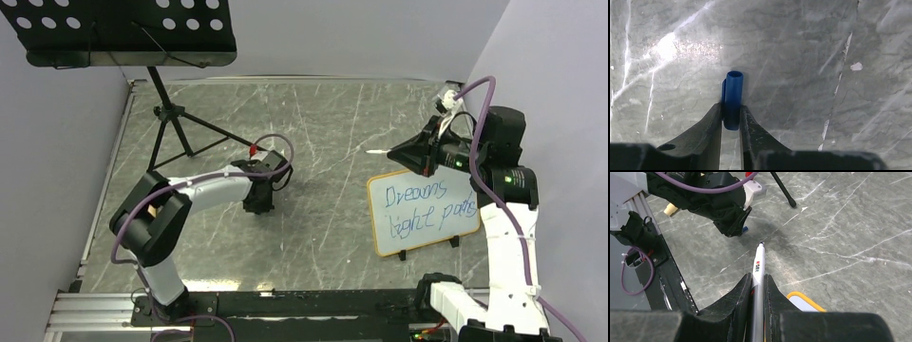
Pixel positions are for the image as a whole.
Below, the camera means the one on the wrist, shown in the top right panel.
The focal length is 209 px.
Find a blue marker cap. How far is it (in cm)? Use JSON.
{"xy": [732, 92], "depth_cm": 14.0}
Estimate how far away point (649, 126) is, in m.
0.17
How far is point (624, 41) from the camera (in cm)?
13.7
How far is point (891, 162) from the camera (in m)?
0.16
